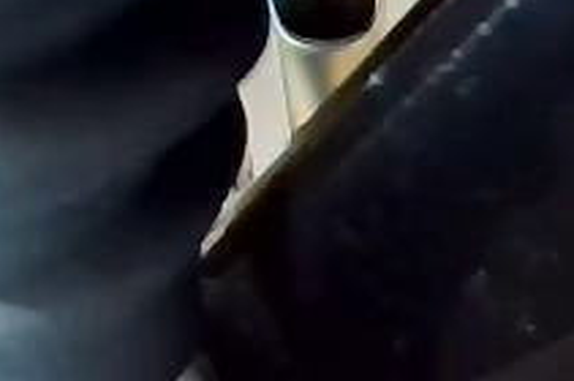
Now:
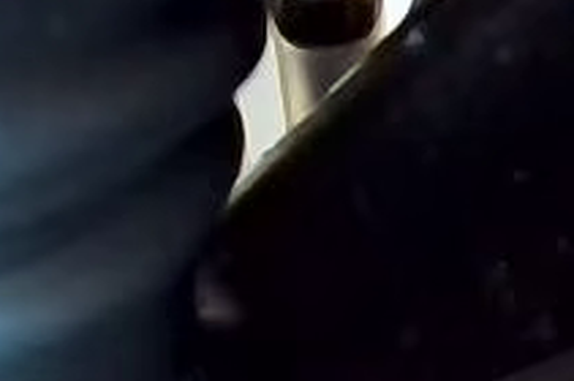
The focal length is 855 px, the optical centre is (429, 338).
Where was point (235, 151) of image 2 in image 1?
on the gripper
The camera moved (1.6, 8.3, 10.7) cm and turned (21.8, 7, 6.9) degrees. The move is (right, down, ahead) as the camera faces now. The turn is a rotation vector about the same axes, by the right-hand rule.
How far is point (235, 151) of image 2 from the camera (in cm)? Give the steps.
Match in image 1: it moves with the camera, so can't triangulate
Depth ≈ 7.4 cm
